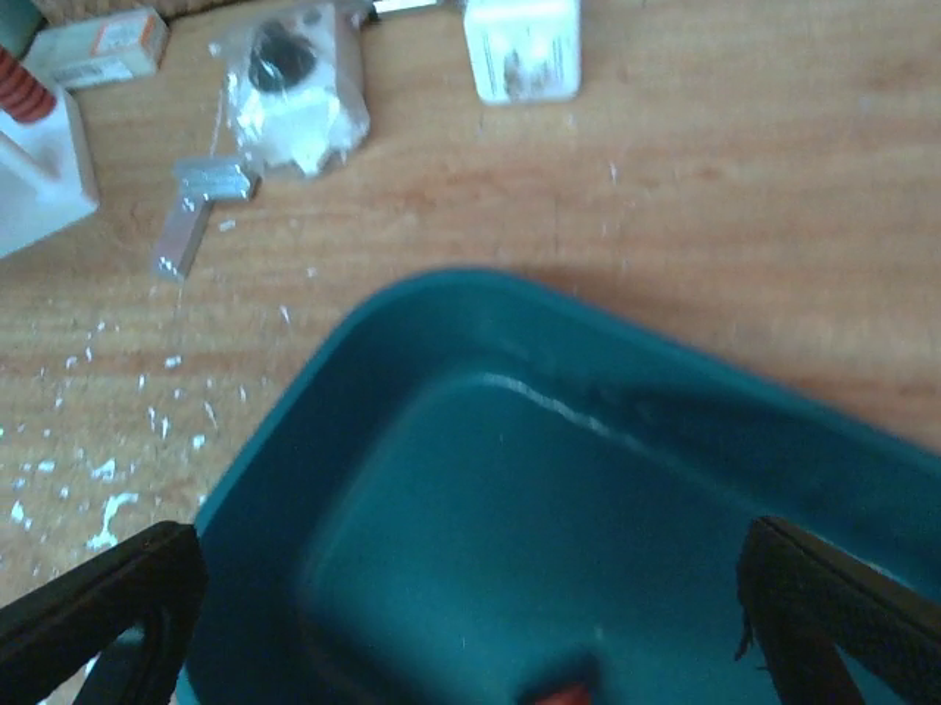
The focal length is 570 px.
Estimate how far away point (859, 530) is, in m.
0.189
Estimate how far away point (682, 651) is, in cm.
19.2
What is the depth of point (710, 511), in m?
0.209
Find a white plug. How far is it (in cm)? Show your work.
Location: (524, 43)
Edges: (469, 52), (580, 52)
Span in pixels = 580 - 469 = 111 px
Real span ≈ 5.6 cm
Distance from the camera = focal length × real span / span in pixels = 570 × 5.6 / 111 = 28.8 cm
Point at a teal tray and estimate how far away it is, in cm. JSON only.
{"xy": [505, 488], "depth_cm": 22.7}
